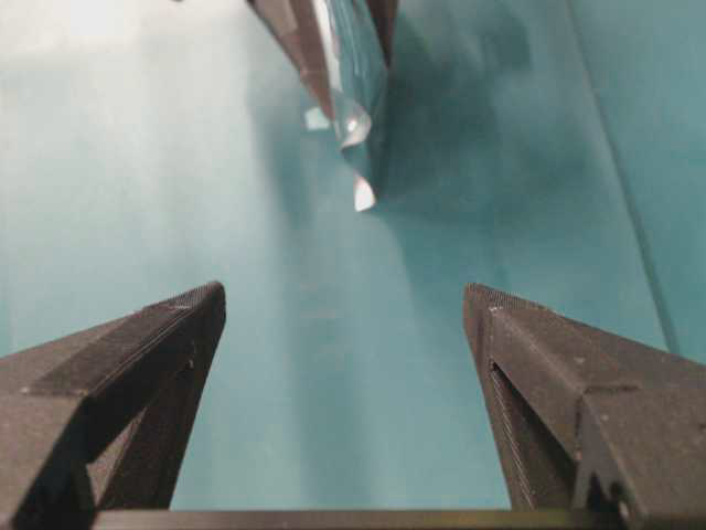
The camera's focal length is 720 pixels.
Operator: What distance separates point column 475, row 442 from the camera in cm? Reply in plain English.
Robot: 34.2 centimeters from the camera.
Operator: What's the range from the camera to point column 366, row 313 in cm? Reply in plain English.
Robot: I'd estimate 36.1 centimeters.
Operator: Camera distance of point column 18, row 97 in cm? Reply in plain English.
Robot: 40.8 centimeters.
Operator: Determine the distance from point column 587, row 89 to point column 475, row 442. In cm, please. Reply in plain English.
Robot: Approximately 19.4 centimeters.
Operator: How far is point column 195, row 129 from where the picture was taken in cm? Reply in plain English.
Robot: I'd estimate 39.4 centimeters.
